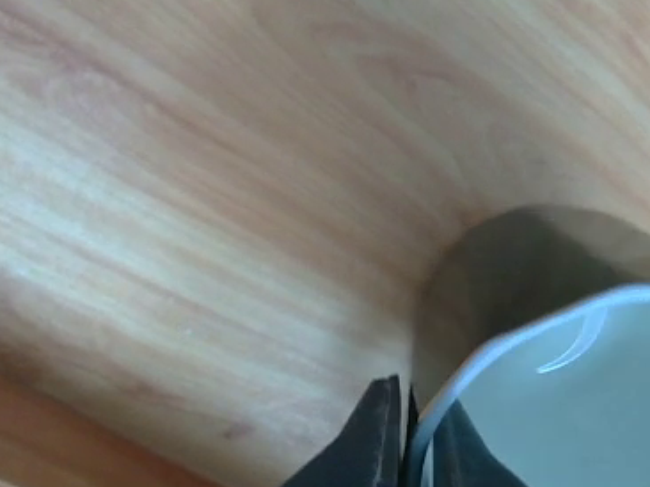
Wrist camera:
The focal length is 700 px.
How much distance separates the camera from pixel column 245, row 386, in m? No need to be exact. Around 0.22m
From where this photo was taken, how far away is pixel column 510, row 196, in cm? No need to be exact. Around 22cm
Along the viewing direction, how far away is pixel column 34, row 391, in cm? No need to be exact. Around 20cm
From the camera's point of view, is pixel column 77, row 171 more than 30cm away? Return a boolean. False
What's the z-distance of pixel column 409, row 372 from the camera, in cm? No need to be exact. Around 23cm
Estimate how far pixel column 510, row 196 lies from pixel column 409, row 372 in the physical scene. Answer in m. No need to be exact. Around 0.07m
